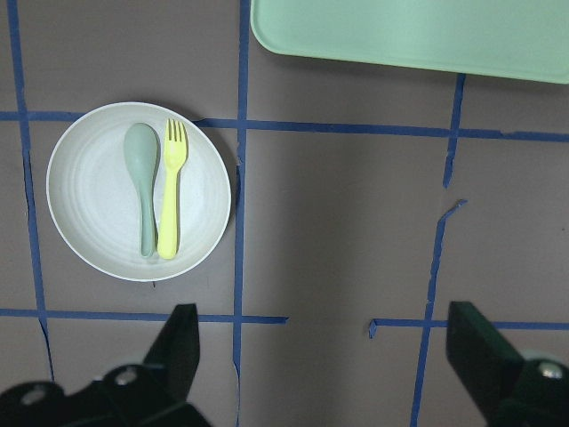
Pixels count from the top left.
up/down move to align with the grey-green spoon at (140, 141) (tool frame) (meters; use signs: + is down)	-0.053
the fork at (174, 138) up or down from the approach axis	up
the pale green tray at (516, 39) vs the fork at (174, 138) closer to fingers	fork
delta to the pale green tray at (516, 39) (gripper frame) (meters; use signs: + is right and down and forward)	0.221, -0.160, 0.326
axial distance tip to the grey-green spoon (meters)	0.298
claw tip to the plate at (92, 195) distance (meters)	0.393
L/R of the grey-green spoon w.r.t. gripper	left
